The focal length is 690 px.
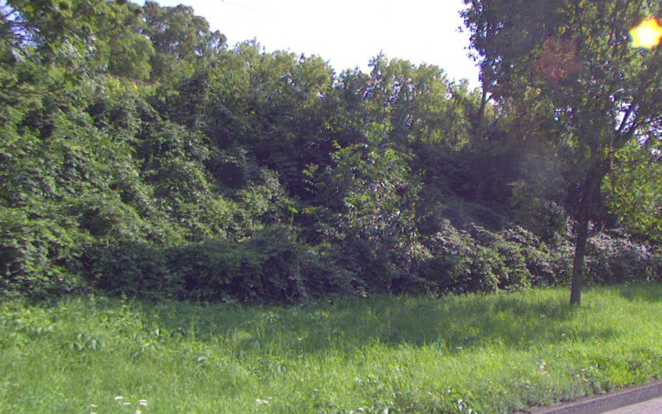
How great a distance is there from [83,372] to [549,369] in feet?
15.3

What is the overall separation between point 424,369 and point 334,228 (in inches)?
313

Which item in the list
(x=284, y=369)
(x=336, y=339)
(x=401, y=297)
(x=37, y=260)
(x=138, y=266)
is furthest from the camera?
(x=401, y=297)

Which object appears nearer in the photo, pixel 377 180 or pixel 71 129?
pixel 71 129

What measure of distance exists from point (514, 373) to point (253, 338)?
119 inches

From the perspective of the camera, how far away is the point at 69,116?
49.4 ft

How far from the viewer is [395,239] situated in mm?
14379

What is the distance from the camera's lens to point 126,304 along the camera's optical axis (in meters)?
9.76

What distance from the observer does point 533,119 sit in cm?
1464

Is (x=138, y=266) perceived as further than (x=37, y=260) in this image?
Yes

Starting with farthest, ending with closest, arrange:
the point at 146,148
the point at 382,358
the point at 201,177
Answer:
the point at 146,148
the point at 201,177
the point at 382,358

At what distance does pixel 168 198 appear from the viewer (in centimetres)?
1419

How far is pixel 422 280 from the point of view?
14615 millimetres

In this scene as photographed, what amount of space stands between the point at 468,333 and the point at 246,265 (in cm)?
386

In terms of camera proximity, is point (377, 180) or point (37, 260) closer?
point (37, 260)

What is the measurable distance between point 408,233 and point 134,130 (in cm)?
681

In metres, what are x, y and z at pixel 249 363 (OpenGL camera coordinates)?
(-0.85, -1.56, -7.02)

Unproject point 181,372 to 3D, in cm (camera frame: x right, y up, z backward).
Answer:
(-144, -153, -651)

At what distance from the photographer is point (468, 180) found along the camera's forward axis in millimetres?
23385

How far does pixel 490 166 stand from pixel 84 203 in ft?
46.0

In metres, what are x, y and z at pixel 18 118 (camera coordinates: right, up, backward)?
(-6.68, 1.81, -14.90)

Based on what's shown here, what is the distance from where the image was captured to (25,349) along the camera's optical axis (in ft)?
22.9

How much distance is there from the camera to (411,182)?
60.5ft
